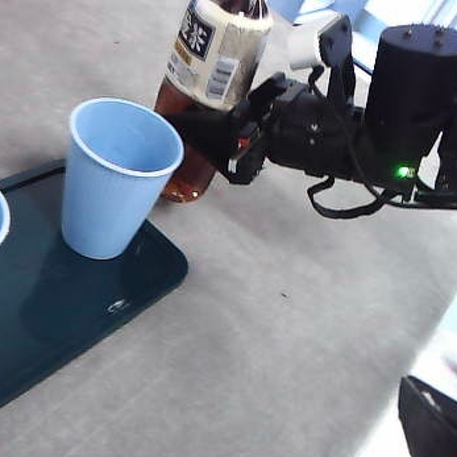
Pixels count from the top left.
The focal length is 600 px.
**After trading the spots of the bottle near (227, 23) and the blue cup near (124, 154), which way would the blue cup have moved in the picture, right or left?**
right

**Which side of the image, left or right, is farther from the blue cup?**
right

